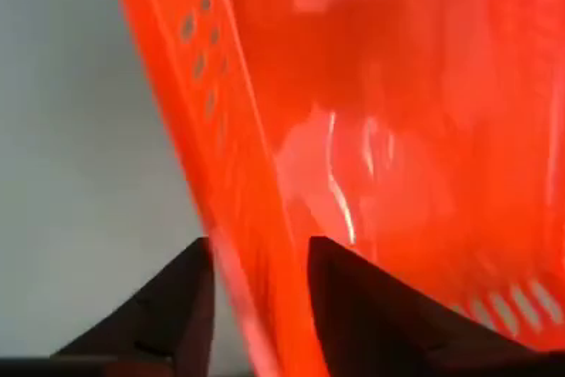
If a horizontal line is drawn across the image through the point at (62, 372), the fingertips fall above it.
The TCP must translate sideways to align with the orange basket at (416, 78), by 4 cm right.
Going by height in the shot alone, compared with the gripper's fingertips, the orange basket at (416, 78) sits higher.
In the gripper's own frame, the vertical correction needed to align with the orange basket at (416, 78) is 4 cm up.
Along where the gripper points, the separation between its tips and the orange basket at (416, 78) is 3 cm.
